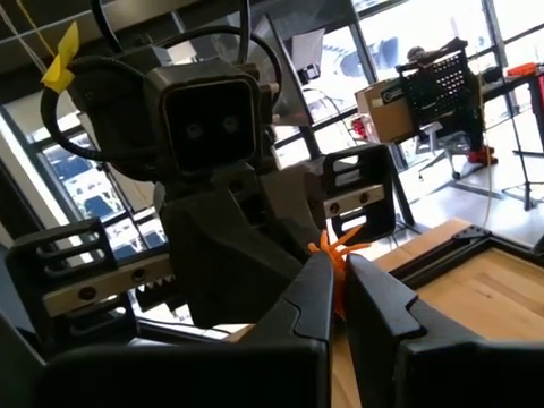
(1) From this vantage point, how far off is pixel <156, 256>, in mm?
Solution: It's 170 mm away.
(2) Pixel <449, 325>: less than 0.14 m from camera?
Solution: Yep.
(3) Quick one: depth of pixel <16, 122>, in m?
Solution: Its depth is about 3.357 m.
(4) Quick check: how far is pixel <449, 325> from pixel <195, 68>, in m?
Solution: About 0.164 m, straight-line.
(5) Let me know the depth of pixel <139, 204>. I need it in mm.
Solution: Maybe 3437 mm.
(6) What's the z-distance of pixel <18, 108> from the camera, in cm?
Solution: About 333.4 cm.
